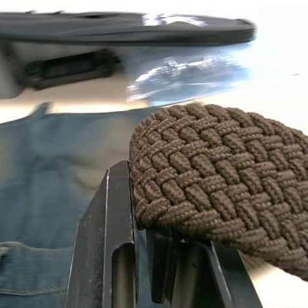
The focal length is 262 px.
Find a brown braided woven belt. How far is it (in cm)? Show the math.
Pixel: (236, 192)
Opposite edges: (227, 244), (273, 119)
Size in pixels = sqrt((273 - 227)^2 + (244 - 119)^2) = 133 px
Physical size: about 3.3 cm
Depth = focal length * physical size / size in pixels = 262 * 3.3 / 133 = 6.5 cm
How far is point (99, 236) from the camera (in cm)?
6.1
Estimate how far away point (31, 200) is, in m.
0.309
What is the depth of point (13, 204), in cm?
30.7
